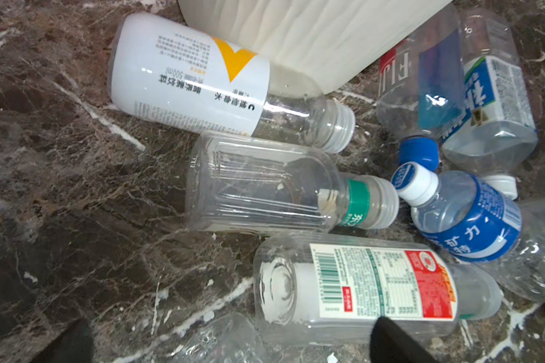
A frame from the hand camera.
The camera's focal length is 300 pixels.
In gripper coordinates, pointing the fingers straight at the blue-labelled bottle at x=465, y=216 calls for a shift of 19.0 centimeters right and 5.3 centimeters down.
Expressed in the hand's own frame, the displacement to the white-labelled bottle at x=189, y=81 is 2.3 centimeters left, 4.6 centimeters up and 13.3 centimeters forward.
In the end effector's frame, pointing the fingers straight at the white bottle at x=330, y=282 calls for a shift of 5.9 centimeters right and 4.4 centimeters down.
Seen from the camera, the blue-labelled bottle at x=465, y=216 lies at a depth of 23.6 centimeters.
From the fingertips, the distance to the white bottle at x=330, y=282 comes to 9.6 centimeters.
